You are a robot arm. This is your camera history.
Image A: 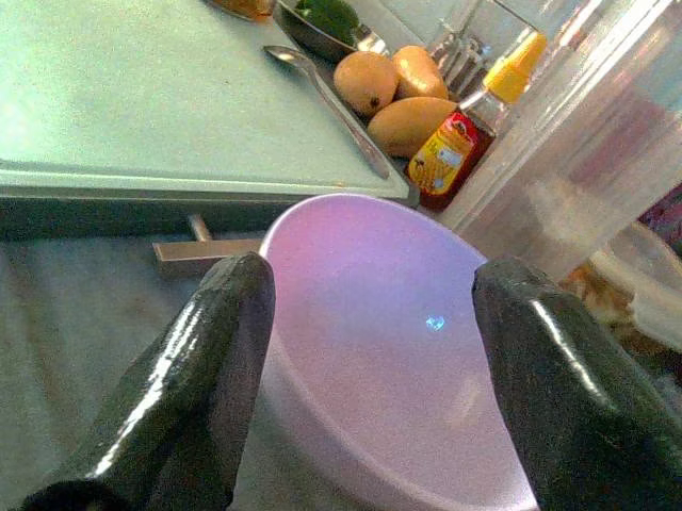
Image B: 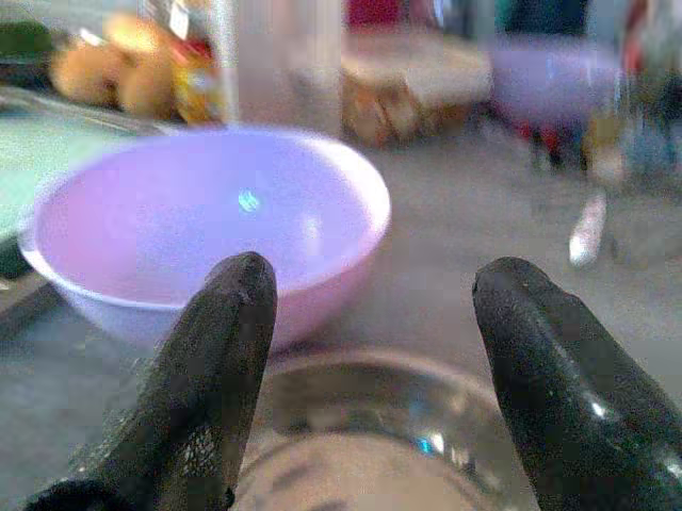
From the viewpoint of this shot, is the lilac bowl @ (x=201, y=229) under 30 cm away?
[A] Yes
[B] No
[A] Yes
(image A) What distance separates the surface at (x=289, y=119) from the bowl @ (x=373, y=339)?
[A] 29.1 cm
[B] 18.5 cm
[B] 18.5 cm
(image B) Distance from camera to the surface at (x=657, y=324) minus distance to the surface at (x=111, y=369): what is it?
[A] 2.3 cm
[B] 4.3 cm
[B] 4.3 cm
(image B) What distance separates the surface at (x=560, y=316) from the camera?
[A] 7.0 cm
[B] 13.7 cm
[A] 7.0 cm
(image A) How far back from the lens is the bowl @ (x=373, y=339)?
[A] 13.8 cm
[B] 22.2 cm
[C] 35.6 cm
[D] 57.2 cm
[B] 22.2 cm
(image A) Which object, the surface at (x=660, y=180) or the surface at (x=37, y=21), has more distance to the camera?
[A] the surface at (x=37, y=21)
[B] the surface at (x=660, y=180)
[A] the surface at (x=37, y=21)
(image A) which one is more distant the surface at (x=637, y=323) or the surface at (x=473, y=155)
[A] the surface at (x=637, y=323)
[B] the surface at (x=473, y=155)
[B] the surface at (x=473, y=155)
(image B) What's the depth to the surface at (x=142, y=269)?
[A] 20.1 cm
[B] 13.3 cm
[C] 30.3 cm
[A] 20.1 cm
